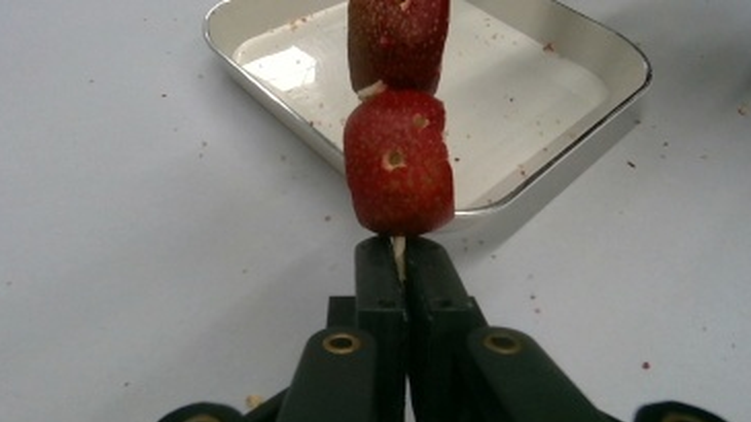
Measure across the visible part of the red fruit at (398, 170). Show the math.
Actual span ≈ 2.6 cm
Edges: (392, 91), (404, 236)
Span in the image = √((404 − 392)² + (236 − 91)²) = 145 px
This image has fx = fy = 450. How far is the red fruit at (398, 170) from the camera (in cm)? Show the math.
Distance from the camera = focal length × actual span / span in the image = 450 × 2.6 / 145 = 8.1 cm
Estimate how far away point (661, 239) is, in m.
0.16
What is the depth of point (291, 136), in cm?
17.5
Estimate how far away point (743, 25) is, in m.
0.25
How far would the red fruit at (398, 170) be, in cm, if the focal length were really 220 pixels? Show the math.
Distance from the camera = focal length × actual span / span in the image = 220 × 2.6 / 145 = 3.9 cm
